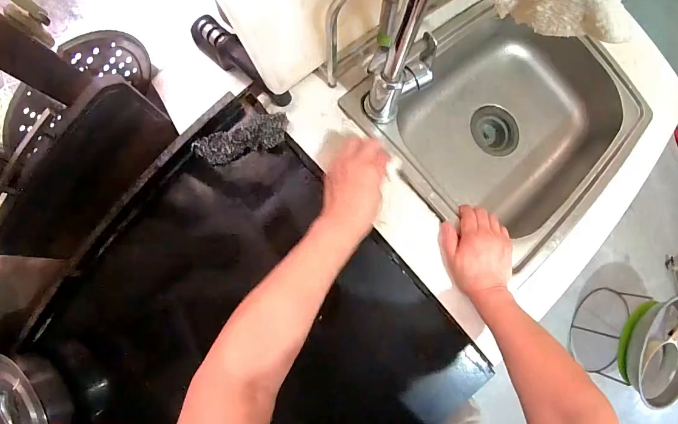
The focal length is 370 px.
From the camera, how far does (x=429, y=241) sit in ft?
1.66

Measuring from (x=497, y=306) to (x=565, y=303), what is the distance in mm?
1042

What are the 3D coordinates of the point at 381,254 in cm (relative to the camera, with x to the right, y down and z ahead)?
(5.9, 5.8, 51.1)

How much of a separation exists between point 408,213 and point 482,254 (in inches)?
4.59

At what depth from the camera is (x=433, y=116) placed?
2.248 feet

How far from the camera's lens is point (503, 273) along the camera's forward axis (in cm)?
46.9

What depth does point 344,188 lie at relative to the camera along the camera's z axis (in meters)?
0.45

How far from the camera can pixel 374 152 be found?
456mm

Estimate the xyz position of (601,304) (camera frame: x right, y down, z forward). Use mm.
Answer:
(1129, 367, 1274)

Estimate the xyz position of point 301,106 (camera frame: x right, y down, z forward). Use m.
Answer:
(-0.055, -0.154, 0.529)

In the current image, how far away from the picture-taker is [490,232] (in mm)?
482

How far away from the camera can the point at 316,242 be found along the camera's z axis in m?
0.41

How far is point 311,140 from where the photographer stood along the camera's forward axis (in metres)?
0.53

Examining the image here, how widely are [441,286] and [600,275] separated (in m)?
1.22

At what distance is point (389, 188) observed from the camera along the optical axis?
20.29 inches
